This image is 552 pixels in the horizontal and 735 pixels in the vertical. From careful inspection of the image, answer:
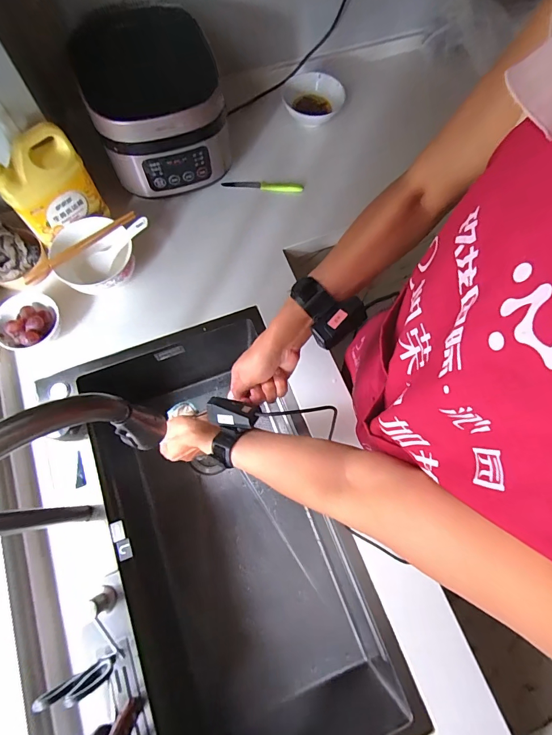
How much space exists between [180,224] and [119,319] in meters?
0.25

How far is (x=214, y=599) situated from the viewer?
2.774ft

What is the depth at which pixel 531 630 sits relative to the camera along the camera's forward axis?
200 millimetres

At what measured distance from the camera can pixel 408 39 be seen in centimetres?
103.3

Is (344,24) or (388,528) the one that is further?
(344,24)

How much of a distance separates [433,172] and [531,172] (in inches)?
7.60

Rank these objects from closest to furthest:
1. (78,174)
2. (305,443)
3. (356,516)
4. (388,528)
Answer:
(388,528) < (356,516) < (305,443) < (78,174)

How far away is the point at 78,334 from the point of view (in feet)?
2.40

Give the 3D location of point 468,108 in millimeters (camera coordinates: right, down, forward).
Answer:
(166, -224, 323)

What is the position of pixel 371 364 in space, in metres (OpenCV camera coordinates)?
(0.128, -0.004, 0.499)

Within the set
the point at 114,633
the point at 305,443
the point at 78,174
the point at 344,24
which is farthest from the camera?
the point at 344,24

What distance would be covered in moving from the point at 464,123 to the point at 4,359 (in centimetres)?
76.2

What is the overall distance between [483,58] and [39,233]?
114.9 cm

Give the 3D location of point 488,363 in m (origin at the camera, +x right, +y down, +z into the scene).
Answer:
(0.116, -0.002, 0.203)

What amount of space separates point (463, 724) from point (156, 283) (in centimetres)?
93.1

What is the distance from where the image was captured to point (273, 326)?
1.545 feet

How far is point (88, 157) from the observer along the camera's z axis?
829 millimetres

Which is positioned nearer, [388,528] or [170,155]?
[388,528]

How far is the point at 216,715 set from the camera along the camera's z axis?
26.73 inches

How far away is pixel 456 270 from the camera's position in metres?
0.26

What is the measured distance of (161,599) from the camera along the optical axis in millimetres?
810

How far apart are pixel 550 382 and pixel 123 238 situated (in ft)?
2.48

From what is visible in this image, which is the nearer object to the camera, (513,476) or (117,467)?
(513,476)
